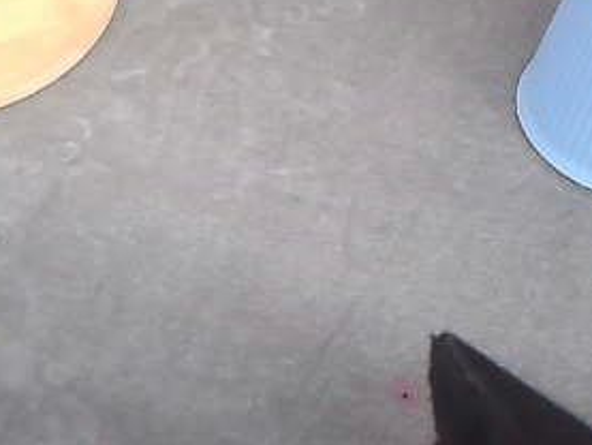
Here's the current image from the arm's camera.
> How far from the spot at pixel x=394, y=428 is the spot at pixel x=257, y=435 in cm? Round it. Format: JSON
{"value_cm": 4}
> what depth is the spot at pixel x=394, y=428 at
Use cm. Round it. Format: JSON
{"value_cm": 32}
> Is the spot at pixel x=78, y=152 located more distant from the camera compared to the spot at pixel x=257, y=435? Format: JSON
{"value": true}
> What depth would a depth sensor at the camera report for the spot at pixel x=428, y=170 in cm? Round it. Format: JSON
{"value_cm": 37}
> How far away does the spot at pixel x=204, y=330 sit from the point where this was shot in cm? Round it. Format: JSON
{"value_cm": 34}
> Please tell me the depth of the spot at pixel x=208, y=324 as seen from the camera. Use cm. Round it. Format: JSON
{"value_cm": 34}
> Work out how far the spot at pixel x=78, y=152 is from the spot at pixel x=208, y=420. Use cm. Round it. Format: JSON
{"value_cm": 12}
